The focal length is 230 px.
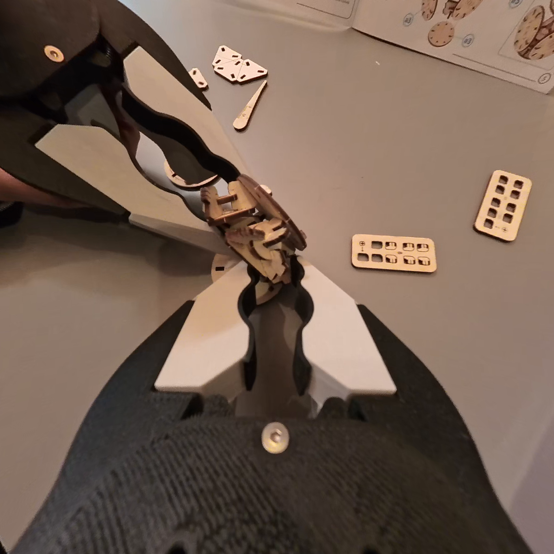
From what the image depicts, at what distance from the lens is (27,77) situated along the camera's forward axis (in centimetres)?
9.1

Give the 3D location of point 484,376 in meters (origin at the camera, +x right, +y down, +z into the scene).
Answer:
(0.121, 0.058, 0.135)

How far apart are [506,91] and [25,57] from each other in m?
0.314

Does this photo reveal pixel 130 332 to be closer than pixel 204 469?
No

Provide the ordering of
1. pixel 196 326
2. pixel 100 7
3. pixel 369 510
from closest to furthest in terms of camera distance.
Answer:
pixel 369 510 → pixel 196 326 → pixel 100 7

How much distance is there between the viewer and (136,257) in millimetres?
176

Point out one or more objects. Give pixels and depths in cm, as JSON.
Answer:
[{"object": "wooden assembly", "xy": [254, 228], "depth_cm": 10.4}, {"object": "printed instruction sheet", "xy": [479, 39], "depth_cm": 19.0}]

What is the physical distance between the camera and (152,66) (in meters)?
0.116

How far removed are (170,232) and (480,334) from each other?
0.626 ft

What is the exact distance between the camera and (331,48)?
22.5 centimetres

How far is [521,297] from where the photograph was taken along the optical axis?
146mm

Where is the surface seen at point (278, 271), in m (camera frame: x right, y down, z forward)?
(0.000, -0.002, 0.108)

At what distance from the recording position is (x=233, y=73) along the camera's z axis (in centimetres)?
22.1

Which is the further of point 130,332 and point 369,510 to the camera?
point 130,332

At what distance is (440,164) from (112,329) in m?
0.270

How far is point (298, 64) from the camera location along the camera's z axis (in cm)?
22.2

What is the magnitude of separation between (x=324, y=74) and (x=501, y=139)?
6.20 inches

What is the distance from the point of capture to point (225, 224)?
11.4 cm
